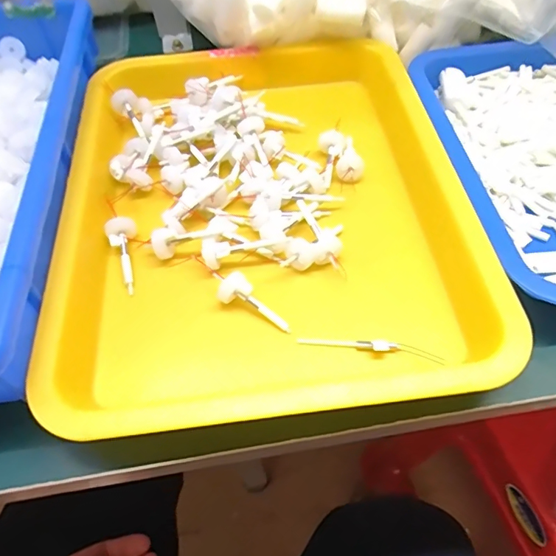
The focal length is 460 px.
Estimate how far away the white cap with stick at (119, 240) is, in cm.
31.0
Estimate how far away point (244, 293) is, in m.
0.28
